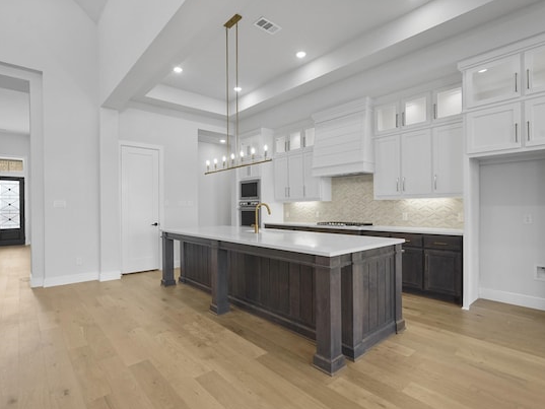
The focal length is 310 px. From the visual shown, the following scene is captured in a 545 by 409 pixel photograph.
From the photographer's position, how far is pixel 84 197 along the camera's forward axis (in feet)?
16.1

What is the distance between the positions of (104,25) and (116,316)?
4.35 m

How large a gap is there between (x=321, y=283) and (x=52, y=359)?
215cm

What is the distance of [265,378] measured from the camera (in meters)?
2.09

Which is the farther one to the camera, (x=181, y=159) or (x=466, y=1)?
(x=181, y=159)

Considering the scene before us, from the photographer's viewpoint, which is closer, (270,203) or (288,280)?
(288,280)

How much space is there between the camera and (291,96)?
5.36m

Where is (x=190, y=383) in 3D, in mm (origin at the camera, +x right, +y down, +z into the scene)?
(-548, 1187, 2019)

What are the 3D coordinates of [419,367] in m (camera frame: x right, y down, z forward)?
(1.05, 1.17, 2.21)

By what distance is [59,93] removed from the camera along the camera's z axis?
4.66m

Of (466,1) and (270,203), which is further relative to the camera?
(270,203)

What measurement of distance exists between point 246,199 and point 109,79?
3237 mm

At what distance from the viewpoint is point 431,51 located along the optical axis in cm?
362

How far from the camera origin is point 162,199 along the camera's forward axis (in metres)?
5.80

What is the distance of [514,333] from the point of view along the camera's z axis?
9.19 ft

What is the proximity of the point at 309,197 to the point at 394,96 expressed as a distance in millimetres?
2175

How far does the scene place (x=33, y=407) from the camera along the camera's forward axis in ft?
5.80

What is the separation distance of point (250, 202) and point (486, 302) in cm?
424

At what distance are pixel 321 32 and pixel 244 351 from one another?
12.3 feet

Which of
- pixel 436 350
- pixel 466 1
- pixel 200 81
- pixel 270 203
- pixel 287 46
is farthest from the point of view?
pixel 270 203

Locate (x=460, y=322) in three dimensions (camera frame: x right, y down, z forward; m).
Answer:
(1.87, 1.17, 3.09)

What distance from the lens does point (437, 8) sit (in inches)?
126

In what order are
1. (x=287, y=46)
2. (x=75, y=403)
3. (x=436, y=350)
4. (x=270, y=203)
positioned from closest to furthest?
(x=75, y=403) → (x=436, y=350) → (x=287, y=46) → (x=270, y=203)
